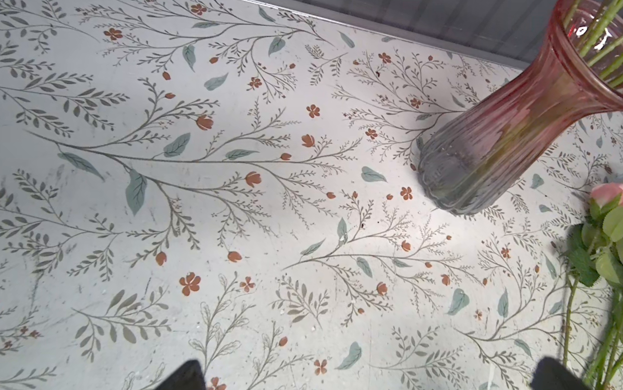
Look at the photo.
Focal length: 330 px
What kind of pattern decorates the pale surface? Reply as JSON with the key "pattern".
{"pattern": "floral, with leafy branches"}
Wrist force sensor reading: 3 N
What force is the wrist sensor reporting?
3 N
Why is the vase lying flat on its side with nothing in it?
The vase isn't empty, as there are green stems inside it.
Can you see whether the point at 598,216 or the pink-tinted vase @ 510,135 is farther from the camera?
point at 598,216
How far from the camera would you say the point at 552,40 is (centimeters)? Number only.
21.0
In this image, which is closer: the point at 492,61 or the point at 178,172?
point at 178,172
Find the distance between the point at 545,341 and the pink-tinted vase @ 510,135. Answer in centimeters. Number only.
23.5
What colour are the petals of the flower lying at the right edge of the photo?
The petals are pink.
